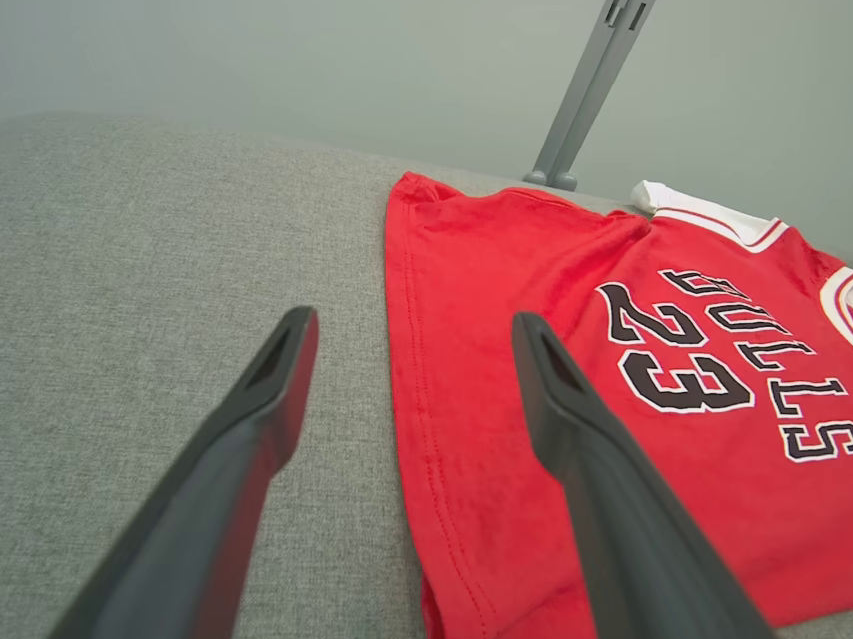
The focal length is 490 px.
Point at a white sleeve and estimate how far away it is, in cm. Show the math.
Pixel: (753, 232)
Opposite edges: (632, 194), (776, 239)
Apparent size = √((776 − 632)² + (239 − 194)²) = 151 px
Physical size ≈ 13.3 cm
Distance = focal length × physical size / apparent size = 490 × 13.3 / 151 = 43.2 cm
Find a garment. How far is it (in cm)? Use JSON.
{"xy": [846, 467], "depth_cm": 25.2}
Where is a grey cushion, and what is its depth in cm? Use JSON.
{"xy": [15, 327], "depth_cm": 21.0}
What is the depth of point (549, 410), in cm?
8.0
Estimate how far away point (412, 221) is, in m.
0.328
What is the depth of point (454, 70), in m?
0.651
